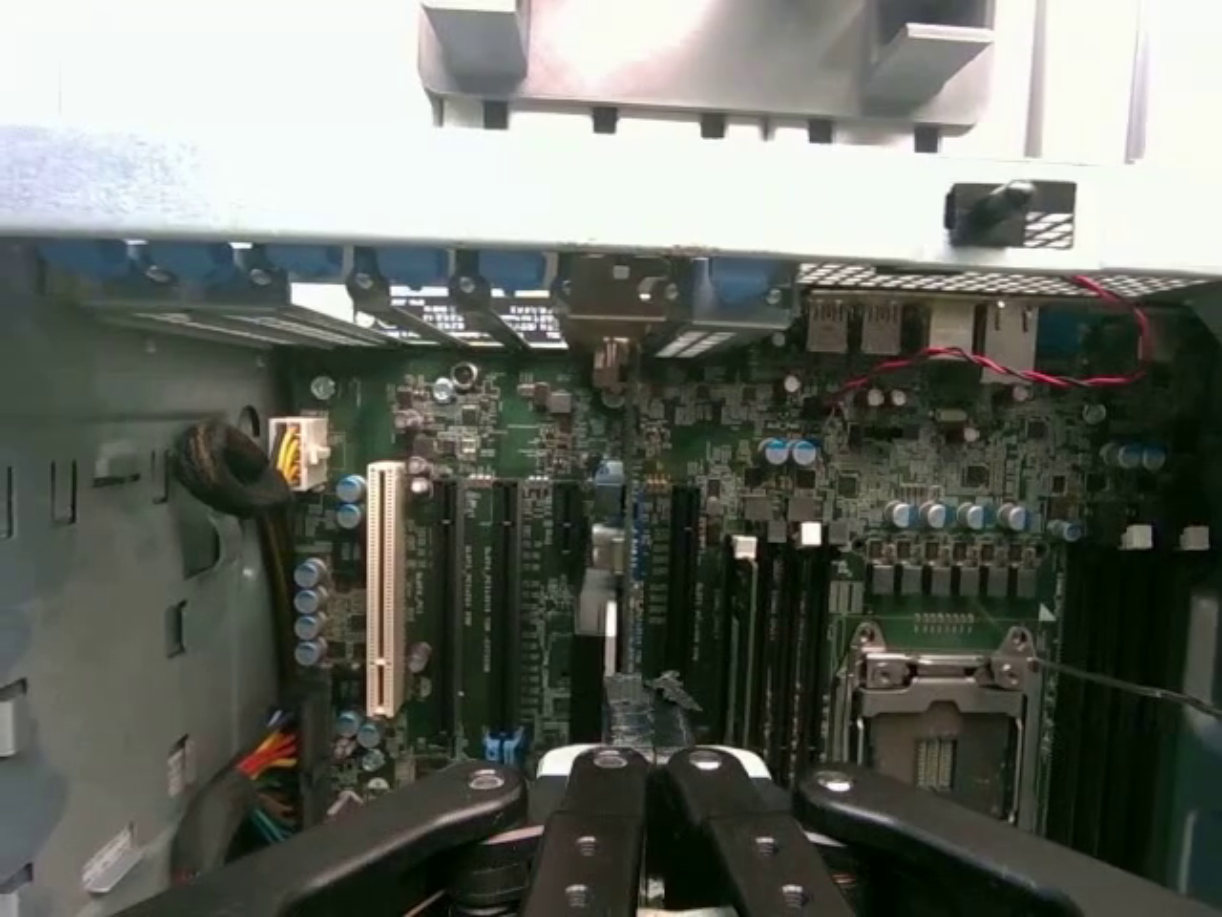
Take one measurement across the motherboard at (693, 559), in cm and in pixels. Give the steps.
Physical span ≈ 27.5 cm
Edge pixels: (297, 553), (1070, 566)
Apparent span = √((1070 − 297)² + (566 − 553)²) = 773 px
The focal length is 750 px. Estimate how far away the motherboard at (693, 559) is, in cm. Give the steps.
Depth = focal length × physical span ÷ apparent span = 750 × 27.5 ÷ 773 = 26.7 cm
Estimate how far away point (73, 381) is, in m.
0.159
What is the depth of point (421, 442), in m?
0.260
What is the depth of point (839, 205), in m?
0.109
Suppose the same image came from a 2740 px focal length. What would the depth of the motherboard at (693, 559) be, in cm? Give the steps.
Depth = focal length × physical span ÷ apparent span = 2740 × 27.5 ÷ 773 = 97.5 cm
